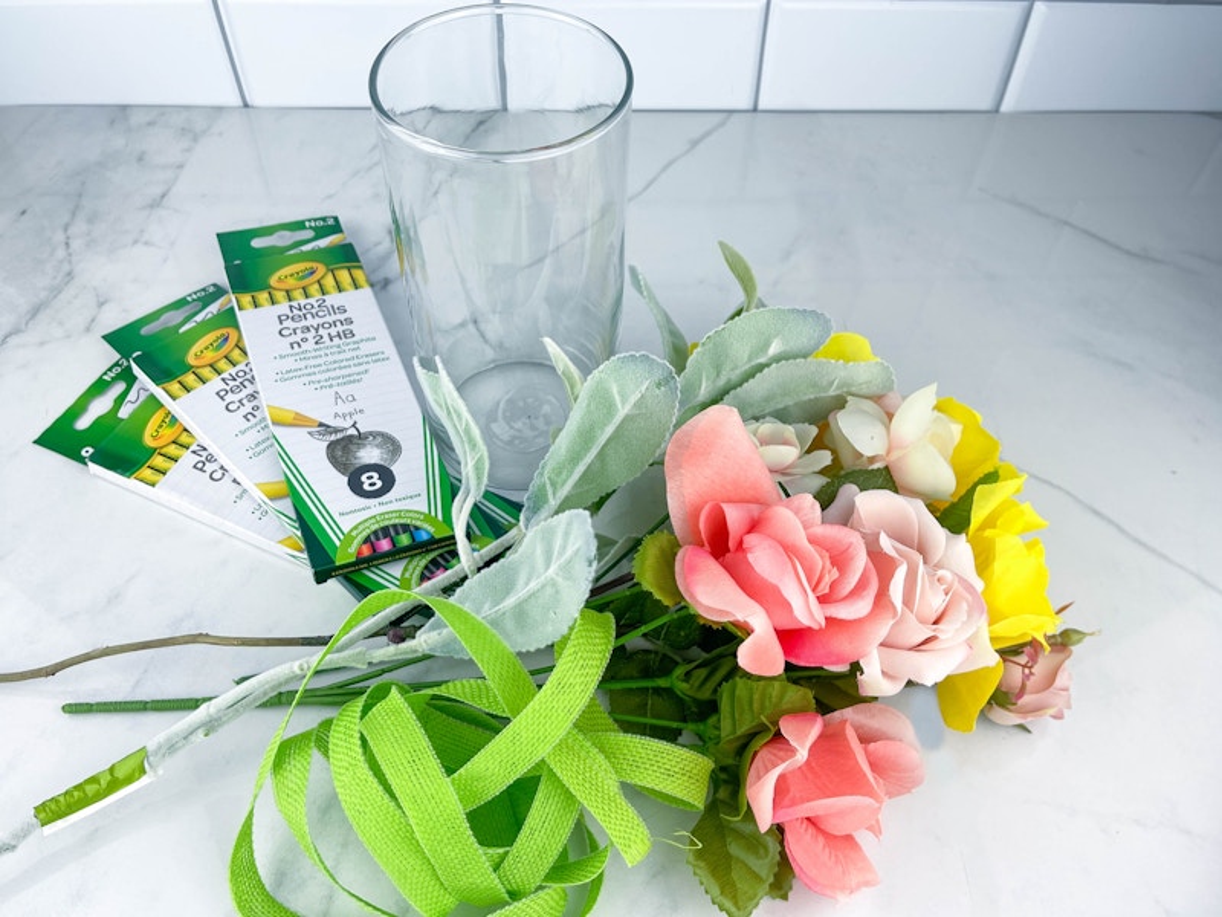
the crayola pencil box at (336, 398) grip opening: 6.5cm
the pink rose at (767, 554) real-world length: 9.8cm
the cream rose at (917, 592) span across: 6.8cm
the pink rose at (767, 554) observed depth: 57.9cm
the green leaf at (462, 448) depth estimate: 62.7cm
